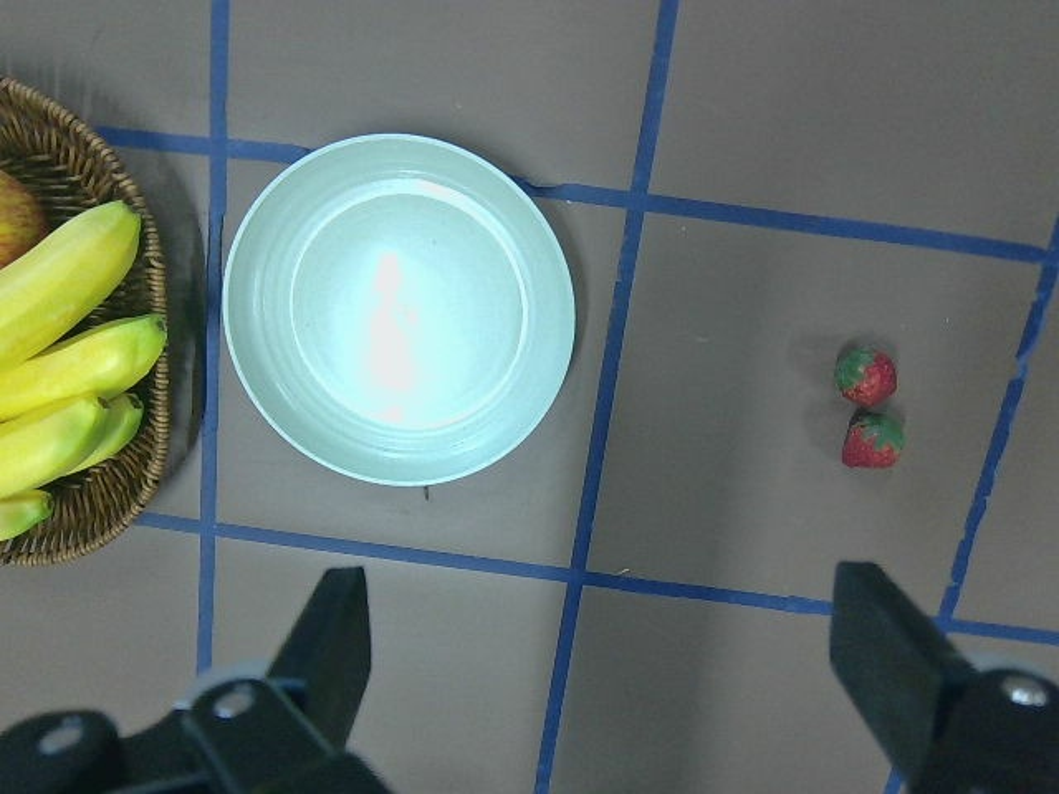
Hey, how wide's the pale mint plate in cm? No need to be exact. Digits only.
19
